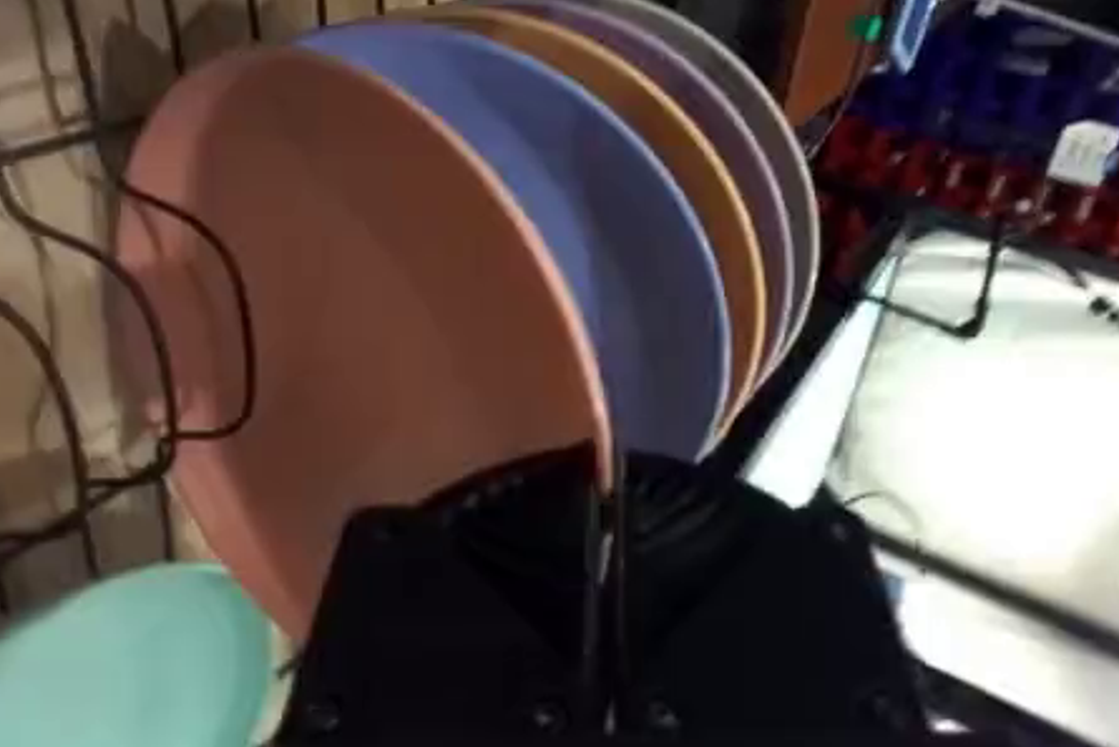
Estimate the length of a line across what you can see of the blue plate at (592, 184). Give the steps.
True span ≈ 12.4 cm
Edge pixels: (420, 26), (721, 404)
Apparent span = √((721 - 420)² + (404 - 26)²) = 483 px
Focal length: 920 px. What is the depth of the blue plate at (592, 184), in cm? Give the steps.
Depth = focal length · true span / apparent span = 920 · 12.4 / 483 = 23.6 cm
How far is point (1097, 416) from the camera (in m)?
2.511
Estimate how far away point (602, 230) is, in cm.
25.0
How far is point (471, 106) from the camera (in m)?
0.239
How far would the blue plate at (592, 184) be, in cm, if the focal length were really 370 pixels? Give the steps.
Depth = focal length · true span / apparent span = 370 · 12.4 / 483 = 9.5 cm
